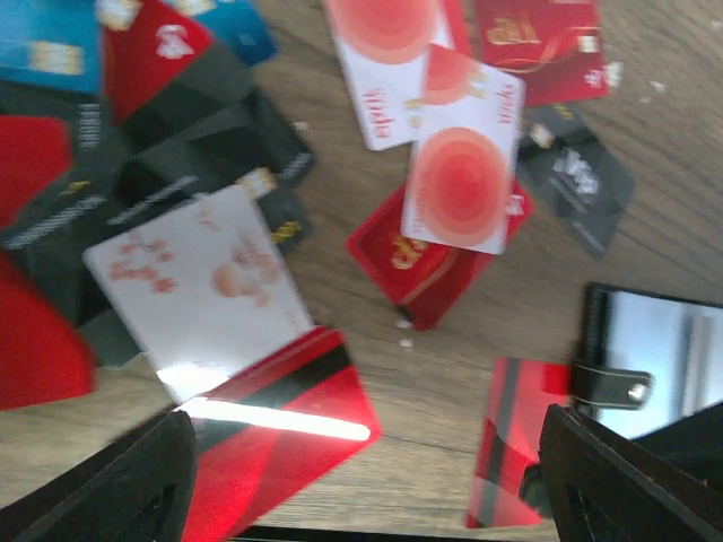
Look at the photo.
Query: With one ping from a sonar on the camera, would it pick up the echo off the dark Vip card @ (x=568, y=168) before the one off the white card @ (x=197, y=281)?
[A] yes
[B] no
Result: [B]
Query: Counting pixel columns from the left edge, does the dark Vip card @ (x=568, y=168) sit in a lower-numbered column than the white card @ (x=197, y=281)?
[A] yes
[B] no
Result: [B]
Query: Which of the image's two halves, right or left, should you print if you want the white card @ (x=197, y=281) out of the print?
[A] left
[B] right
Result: [B]
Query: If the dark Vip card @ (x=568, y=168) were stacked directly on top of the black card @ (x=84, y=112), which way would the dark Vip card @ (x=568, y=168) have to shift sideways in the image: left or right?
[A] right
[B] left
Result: [B]
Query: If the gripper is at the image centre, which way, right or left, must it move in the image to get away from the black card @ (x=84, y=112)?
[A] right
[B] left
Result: [A]
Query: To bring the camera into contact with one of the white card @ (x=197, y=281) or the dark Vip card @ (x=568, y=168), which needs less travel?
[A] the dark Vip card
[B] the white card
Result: [B]
